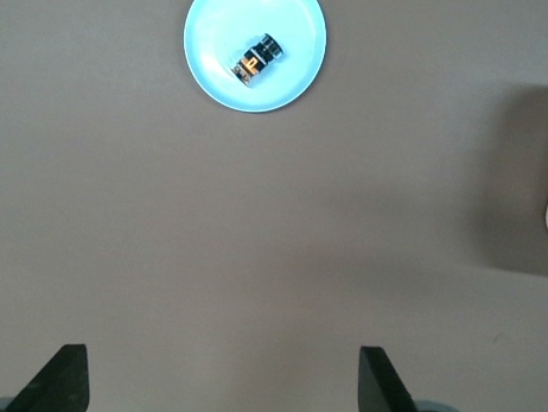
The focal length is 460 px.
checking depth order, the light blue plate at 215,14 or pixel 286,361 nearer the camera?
light blue plate at 215,14
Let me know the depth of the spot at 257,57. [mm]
578
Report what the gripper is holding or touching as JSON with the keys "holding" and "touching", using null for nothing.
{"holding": null, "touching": null}
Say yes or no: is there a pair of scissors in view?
No
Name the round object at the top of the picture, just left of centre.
a light blue plate
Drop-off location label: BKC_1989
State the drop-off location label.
BKC_1989
